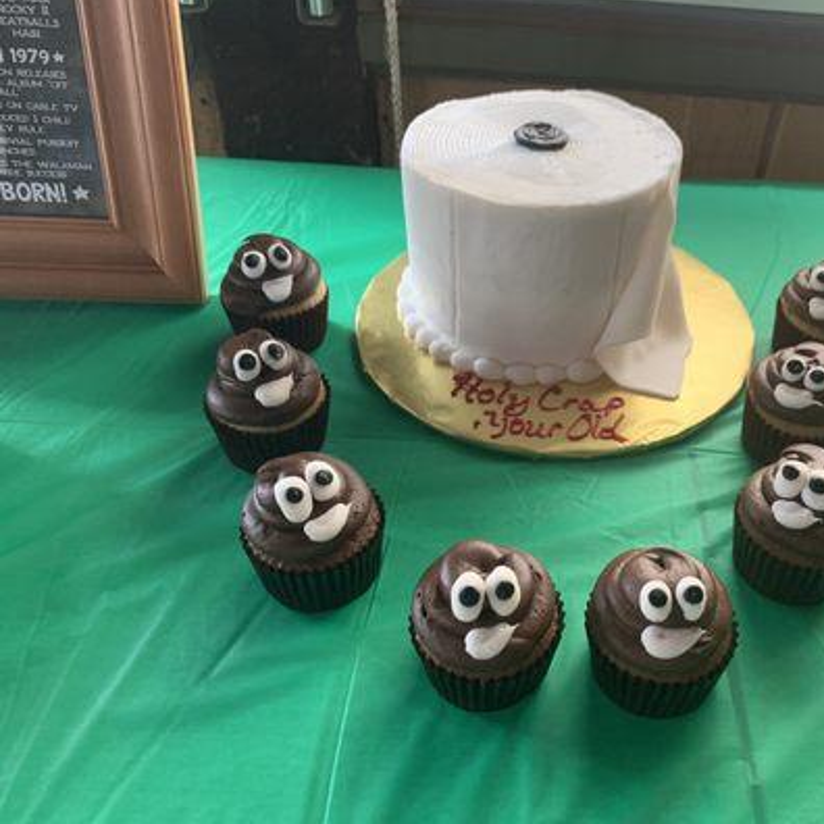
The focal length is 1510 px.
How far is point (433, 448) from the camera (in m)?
0.88
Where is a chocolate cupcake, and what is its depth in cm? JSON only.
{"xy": [485, 625], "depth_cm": 71.9}
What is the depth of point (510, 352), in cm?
91.5
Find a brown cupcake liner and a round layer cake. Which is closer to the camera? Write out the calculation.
Brown cupcake liner: at (492, 685), depth ~ 73.2 cm
Round layer cake: at (544, 240), depth ~ 85.6 cm
Depths: 73.2 < 85.6
Answer: brown cupcake liner
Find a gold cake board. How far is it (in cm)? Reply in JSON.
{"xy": [567, 400], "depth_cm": 91.1}
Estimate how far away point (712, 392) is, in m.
0.92
